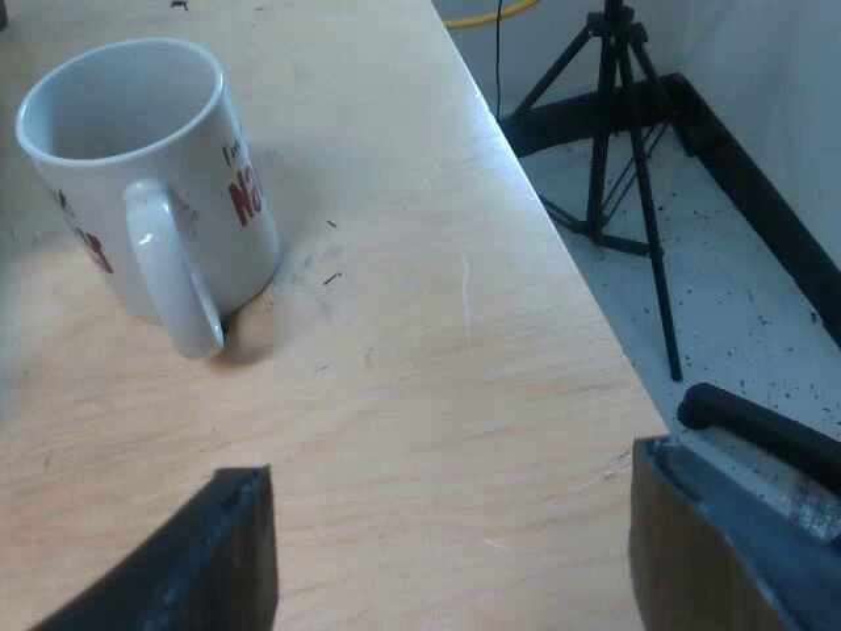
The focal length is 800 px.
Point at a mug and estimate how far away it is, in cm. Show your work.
Pixel: (243, 229)
Edges: (84, 243), (245, 141)
Apparent size = √((245 − 84)² + (243 − 141)²) = 191 px
Physical size ≈ 7.7 cm
Depth = focal length × physical size / apparent size = 800 × 7.7 / 191 = 32.3 cm
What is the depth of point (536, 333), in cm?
34.3
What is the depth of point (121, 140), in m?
0.359
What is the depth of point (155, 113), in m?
0.357
